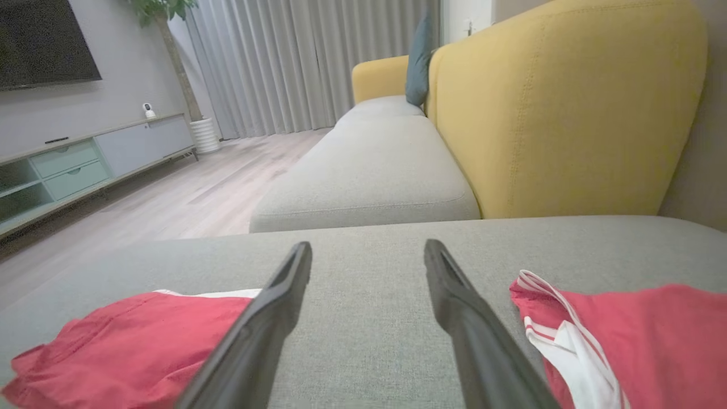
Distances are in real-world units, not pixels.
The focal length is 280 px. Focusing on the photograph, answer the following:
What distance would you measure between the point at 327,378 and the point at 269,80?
404.6 centimetres

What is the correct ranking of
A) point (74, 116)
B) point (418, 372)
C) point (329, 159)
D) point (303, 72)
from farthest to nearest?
1. point (303, 72)
2. point (74, 116)
3. point (329, 159)
4. point (418, 372)

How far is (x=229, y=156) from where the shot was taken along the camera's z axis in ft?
9.639

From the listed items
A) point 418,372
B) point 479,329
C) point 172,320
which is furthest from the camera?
point 172,320

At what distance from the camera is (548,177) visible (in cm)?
49.1

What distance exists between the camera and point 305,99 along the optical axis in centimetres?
361.7

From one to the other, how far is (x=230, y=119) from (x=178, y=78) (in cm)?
87.7

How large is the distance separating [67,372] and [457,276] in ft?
0.874

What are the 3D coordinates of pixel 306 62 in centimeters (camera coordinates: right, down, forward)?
(-70.6, -202.7, 340.2)

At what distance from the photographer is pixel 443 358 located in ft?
0.758

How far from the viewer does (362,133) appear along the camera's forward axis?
3.920ft

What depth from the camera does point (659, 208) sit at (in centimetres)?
50.2

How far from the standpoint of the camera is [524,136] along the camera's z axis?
475 mm

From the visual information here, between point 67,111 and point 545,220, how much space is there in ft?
10.477

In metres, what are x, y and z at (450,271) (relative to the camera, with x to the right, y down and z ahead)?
(0.028, 0.014, 0.089)

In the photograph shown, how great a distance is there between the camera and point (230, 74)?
3.561 m

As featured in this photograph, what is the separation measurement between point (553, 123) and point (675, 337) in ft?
1.217

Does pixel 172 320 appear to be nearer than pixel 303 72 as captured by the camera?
Yes

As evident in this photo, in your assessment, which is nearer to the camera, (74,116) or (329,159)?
(329,159)

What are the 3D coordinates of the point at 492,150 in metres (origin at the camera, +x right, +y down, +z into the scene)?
(0.257, -0.155, 0.558)

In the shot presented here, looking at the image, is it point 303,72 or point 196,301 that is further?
point 303,72

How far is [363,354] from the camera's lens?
245mm

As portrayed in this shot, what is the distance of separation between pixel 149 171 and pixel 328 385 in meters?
3.469
